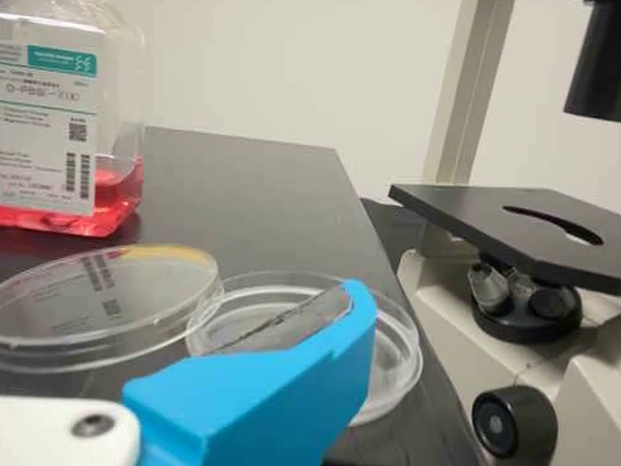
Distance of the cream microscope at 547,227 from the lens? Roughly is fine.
About 387 millimeters
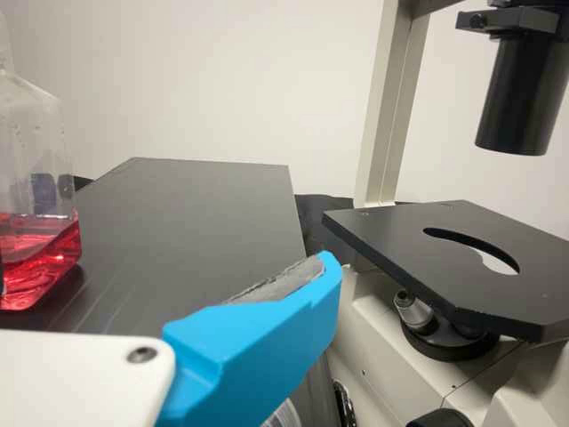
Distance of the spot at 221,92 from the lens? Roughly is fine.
About 968 millimeters
